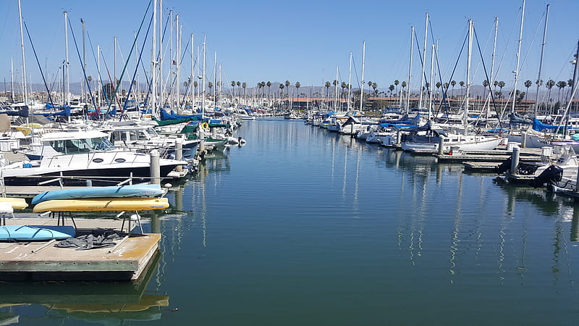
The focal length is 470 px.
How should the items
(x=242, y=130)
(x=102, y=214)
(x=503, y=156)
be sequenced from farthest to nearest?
(x=242, y=130)
(x=503, y=156)
(x=102, y=214)

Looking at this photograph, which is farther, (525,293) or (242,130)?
(242,130)

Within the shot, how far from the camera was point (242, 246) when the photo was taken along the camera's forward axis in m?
15.0

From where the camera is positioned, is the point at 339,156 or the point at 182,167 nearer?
the point at 182,167

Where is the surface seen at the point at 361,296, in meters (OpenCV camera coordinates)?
(1.73, 3.21, 11.42)

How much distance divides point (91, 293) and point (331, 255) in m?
6.65

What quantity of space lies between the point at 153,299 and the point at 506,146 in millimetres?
41861

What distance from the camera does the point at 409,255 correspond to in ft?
47.4

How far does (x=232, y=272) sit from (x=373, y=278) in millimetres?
3760

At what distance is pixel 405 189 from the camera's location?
26.3m

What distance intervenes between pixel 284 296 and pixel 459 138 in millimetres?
36210

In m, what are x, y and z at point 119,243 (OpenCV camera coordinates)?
(-4.40, 2.06, 12.25)

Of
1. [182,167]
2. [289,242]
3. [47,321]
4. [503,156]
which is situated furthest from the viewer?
[503,156]

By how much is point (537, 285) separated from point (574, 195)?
12972mm

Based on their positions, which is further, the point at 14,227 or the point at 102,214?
the point at 102,214

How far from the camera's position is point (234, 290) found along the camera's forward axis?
1169 cm

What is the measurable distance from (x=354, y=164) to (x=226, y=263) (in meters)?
25.1

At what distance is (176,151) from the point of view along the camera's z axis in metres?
26.3

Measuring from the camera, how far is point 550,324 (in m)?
10.3

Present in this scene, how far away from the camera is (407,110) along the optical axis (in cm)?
7100

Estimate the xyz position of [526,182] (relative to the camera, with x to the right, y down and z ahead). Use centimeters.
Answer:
(1371, 115, 2745)

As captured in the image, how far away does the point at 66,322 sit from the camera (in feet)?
32.8

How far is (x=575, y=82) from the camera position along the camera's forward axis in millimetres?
34500
